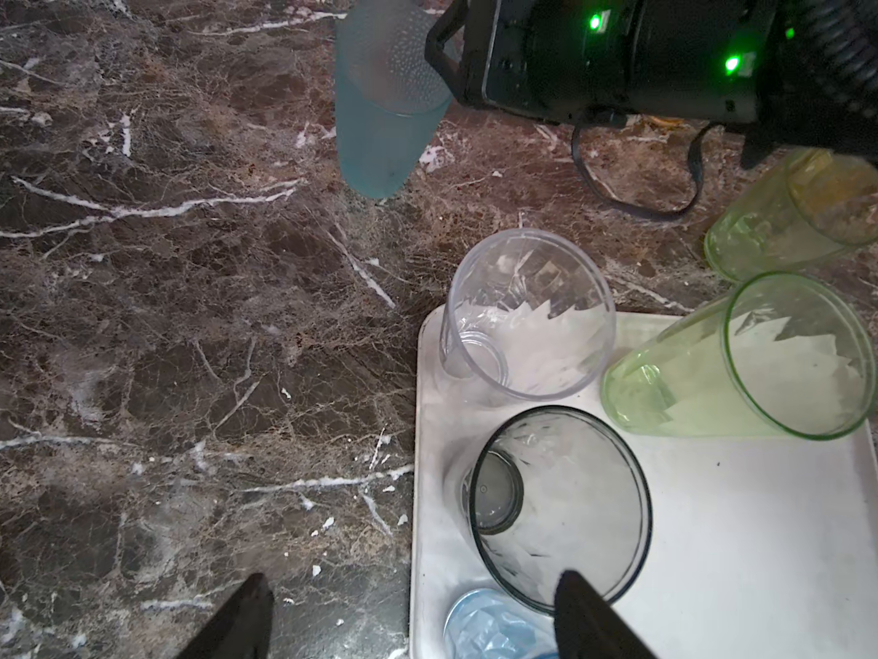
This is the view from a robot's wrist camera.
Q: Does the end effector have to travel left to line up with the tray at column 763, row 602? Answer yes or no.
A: no
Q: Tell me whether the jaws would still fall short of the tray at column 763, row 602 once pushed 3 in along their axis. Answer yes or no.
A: yes
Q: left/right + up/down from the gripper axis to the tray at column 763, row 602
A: right 10.7 in, down 8.4 in
